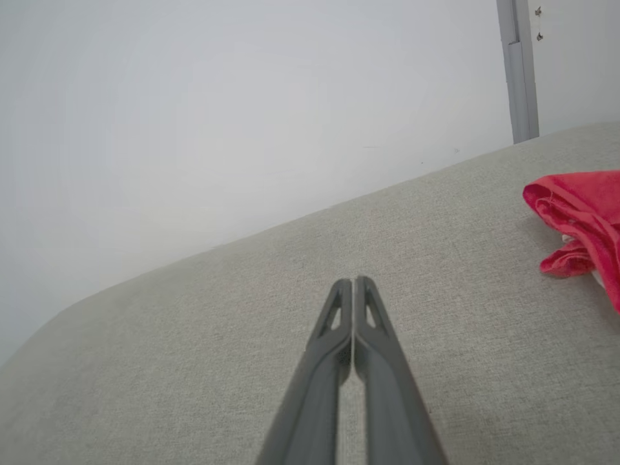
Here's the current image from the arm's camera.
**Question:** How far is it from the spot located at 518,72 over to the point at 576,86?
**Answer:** Around 13.0 centimeters

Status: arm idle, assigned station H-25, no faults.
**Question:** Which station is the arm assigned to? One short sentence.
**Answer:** The arm is assigned to station H-25.

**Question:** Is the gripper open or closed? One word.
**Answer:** Closed

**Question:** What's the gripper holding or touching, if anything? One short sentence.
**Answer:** The gripper isn't holding anything.

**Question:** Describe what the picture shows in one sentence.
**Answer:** A gripper's grey fingers point out over a light grey textured surface, with a crumpled red cloth at the right edge and a plain pale wall behind.

